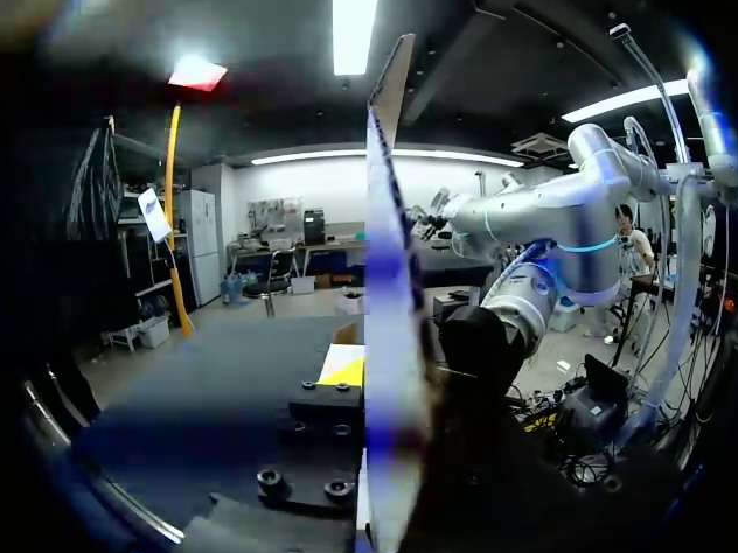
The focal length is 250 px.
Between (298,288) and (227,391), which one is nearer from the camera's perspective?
(227,391)

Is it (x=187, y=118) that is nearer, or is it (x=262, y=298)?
(x=262, y=298)

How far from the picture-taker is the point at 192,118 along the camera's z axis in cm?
271.7

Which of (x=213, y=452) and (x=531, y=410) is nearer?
(x=213, y=452)

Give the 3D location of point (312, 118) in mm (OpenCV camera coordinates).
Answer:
(-1088, -3000, 3906)

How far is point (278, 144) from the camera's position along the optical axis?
408.3cm

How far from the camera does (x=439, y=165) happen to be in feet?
15.91

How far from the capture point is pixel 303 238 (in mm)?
4571

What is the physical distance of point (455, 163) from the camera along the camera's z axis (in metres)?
4.88

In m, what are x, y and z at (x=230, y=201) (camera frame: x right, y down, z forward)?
(-2.824, -1.520, 4.297)

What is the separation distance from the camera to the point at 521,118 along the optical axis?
3.42 m

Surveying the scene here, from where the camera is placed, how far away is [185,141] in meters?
3.25

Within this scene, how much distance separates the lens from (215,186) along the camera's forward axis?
388.4cm

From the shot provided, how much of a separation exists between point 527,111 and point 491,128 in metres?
1.30

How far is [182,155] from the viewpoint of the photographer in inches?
140.60

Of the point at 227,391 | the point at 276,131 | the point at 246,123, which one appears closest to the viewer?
the point at 227,391

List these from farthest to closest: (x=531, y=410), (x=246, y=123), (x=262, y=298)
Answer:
1. (x=246, y=123)
2. (x=262, y=298)
3. (x=531, y=410)

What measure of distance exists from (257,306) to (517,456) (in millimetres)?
3731

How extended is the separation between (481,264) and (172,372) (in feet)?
5.03

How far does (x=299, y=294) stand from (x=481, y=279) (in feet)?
10.43

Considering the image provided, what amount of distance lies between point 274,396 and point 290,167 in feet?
16.65

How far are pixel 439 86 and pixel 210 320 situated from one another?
14.532 ft

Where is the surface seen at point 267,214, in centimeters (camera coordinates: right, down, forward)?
(-205.3, -126.1, 460.7)
